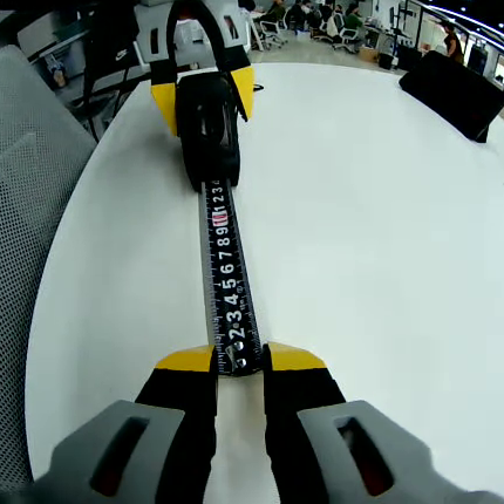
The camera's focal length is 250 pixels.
Prompt: 1 cm of clearance, enough for the tape measure seen at (227, 287)? (Y/N)
Response: N

Prompt: How far is the tape measure seen at (227, 287) from where the picture was taken? Give it in centimetres. A rough figure will do.
Response: 14 cm

